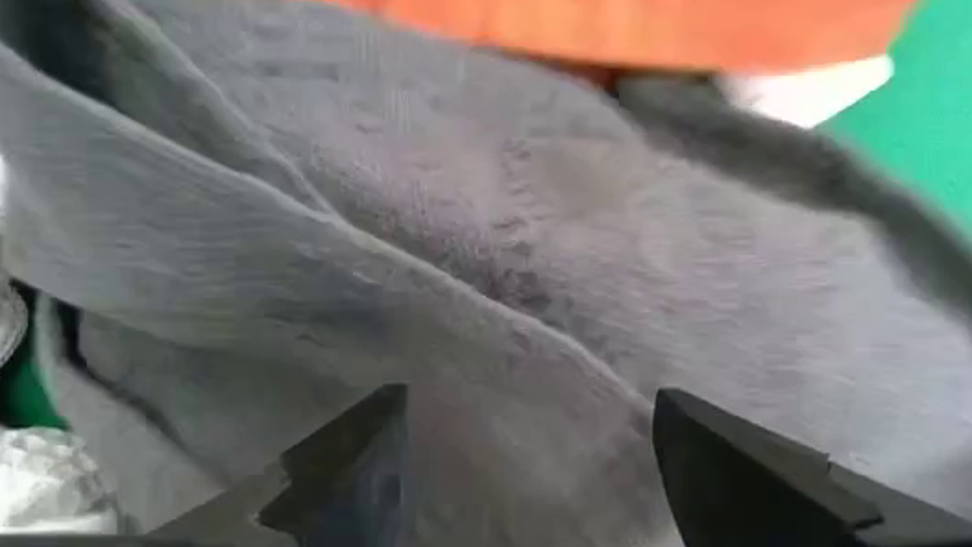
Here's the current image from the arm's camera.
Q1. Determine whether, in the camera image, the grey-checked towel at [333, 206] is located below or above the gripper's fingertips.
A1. The grey-checked towel at [333, 206] appears above the gripper's fingertips in the camera image.

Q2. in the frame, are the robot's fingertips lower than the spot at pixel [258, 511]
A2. No.

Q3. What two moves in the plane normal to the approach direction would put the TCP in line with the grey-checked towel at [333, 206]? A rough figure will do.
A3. Go 4 cm left and 3 cm up.

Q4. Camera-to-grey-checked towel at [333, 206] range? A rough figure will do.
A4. Close to 11 cm.

